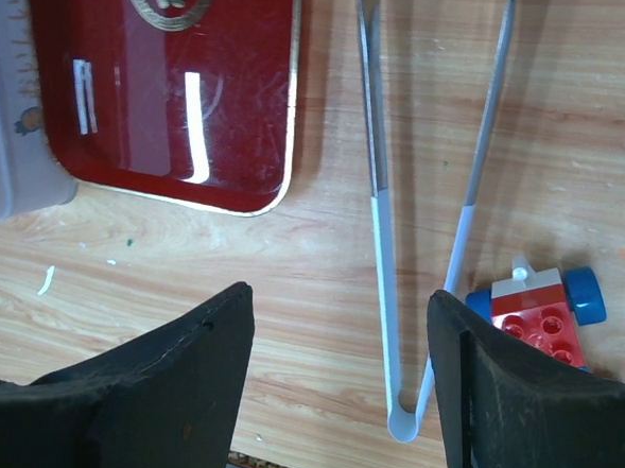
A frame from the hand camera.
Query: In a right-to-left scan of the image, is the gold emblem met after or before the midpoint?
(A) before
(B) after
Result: (B)
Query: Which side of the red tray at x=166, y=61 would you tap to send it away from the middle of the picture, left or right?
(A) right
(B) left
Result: (A)
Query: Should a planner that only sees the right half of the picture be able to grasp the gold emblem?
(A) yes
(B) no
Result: (B)
